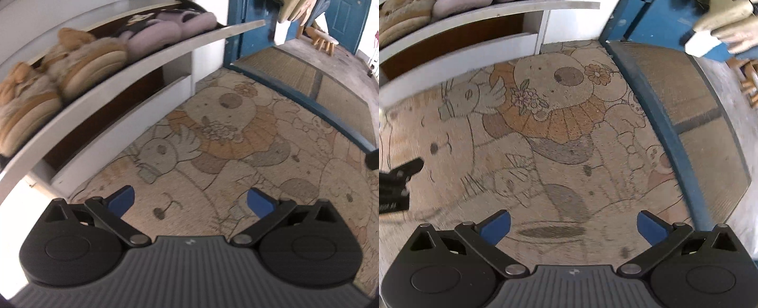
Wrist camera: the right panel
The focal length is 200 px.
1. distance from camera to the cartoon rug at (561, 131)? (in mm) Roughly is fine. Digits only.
459
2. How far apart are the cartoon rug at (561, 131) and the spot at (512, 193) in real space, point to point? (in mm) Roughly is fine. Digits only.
180
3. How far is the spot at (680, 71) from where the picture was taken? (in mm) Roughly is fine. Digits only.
747
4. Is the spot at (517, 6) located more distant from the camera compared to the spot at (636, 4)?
no
